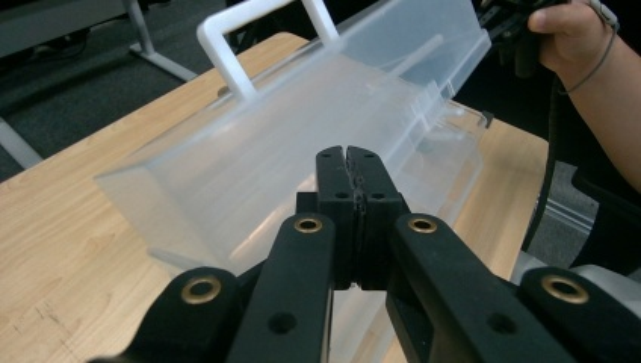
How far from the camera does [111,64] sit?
5.707ft

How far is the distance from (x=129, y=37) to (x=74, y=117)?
0.725 m

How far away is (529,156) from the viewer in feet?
1.747

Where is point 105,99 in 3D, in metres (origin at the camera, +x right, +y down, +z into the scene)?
(-1.036, -0.396, 1.563)

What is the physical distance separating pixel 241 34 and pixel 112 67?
0.732 meters

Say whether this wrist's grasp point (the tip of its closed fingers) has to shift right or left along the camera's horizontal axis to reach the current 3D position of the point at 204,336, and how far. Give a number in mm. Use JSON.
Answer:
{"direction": "left", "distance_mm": 23}

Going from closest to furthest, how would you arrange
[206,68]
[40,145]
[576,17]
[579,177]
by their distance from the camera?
[576,17] → [579,177] → [40,145] → [206,68]

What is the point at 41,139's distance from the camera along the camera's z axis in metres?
1.364

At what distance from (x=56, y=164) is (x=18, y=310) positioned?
21.0 centimetres

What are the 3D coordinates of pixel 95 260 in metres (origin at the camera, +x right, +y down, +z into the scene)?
(-0.258, 0.091, 0.373)

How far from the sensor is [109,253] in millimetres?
381

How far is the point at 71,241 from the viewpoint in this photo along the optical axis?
38.7 cm

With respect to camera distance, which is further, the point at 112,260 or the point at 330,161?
the point at 112,260

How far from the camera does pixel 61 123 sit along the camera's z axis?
1438 millimetres

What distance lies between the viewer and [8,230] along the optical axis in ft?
1.281

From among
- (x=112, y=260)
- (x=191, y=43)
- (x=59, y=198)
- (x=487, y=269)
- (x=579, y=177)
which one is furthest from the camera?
(x=191, y=43)

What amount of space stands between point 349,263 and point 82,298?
381 mm

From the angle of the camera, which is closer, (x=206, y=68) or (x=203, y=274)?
(x=203, y=274)

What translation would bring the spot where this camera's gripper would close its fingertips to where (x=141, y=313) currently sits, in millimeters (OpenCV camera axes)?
(-192, 143, 232)

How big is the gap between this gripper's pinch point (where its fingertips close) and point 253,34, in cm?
162.2

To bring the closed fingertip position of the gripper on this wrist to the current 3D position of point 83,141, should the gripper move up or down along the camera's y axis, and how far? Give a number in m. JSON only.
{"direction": "up", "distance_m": 0.056}

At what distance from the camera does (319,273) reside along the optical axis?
0.205 ft

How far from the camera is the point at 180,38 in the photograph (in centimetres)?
196.9

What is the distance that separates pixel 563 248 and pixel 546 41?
1115 millimetres

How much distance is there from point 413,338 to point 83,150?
1.822 feet

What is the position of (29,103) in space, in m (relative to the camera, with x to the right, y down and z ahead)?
(-1.343, -0.360, 1.501)
